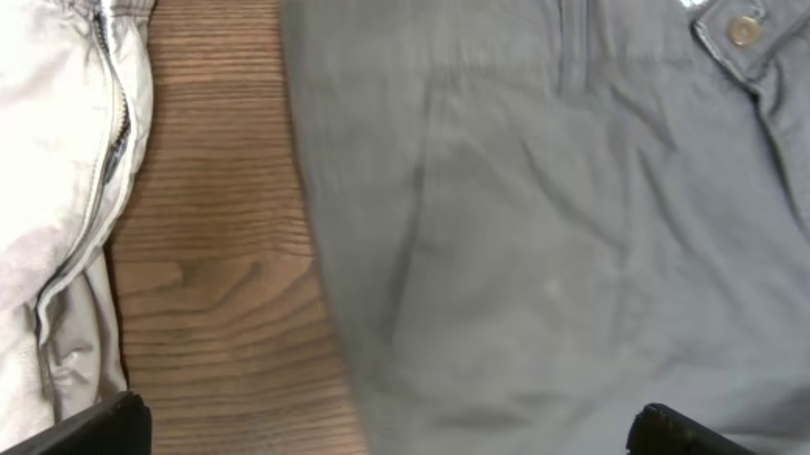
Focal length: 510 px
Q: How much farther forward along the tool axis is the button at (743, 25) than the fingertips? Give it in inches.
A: 8.6
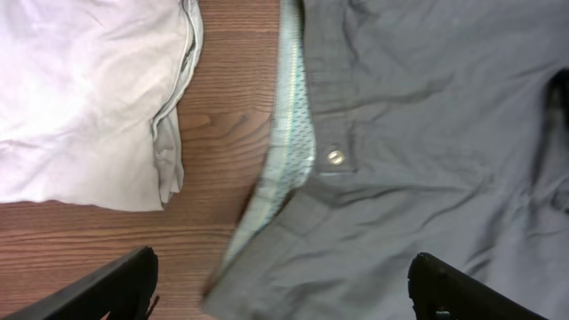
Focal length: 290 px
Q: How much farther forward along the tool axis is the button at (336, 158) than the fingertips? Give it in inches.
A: 9.0
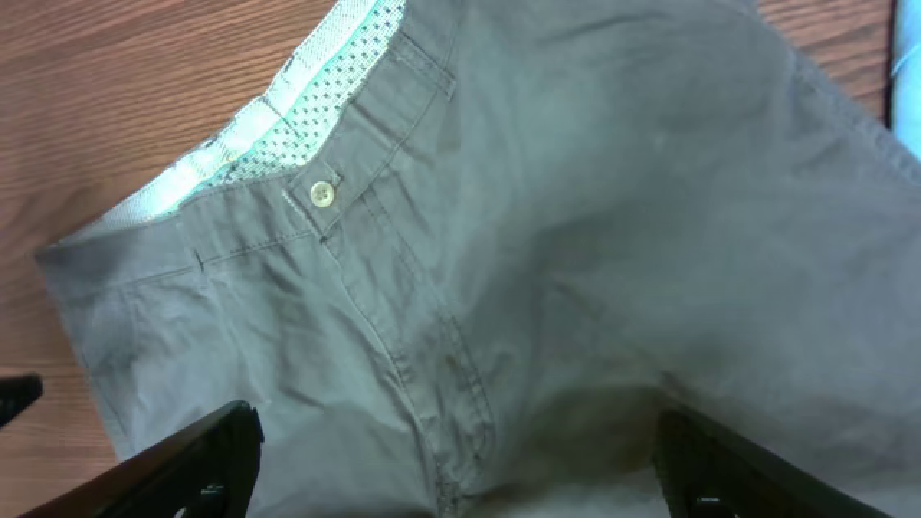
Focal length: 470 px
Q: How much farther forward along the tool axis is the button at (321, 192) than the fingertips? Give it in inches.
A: 7.6
